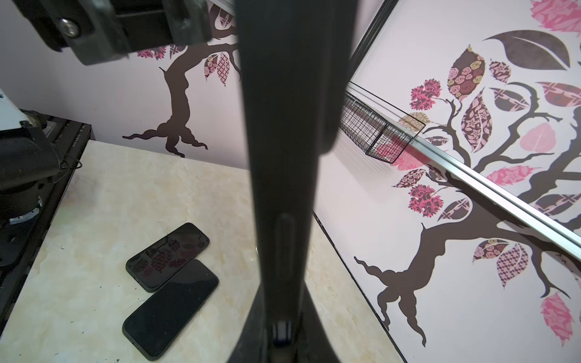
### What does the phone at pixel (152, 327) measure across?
71 mm

